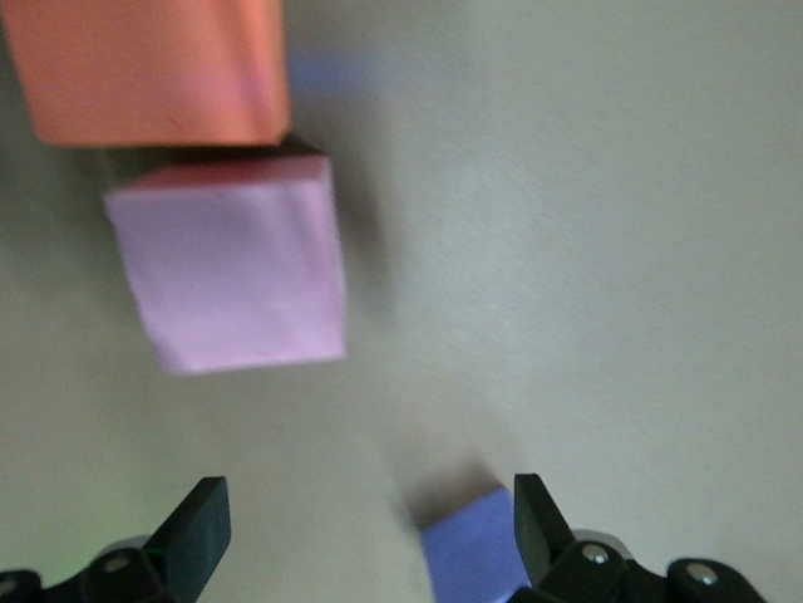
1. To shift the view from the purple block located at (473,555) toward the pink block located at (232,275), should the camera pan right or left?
left
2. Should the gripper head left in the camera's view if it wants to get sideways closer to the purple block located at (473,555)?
no
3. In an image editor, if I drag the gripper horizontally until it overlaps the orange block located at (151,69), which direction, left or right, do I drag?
left
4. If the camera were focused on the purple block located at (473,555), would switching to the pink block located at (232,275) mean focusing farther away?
no
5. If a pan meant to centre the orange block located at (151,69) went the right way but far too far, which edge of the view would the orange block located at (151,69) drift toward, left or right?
right
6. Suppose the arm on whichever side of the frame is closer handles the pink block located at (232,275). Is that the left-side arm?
yes
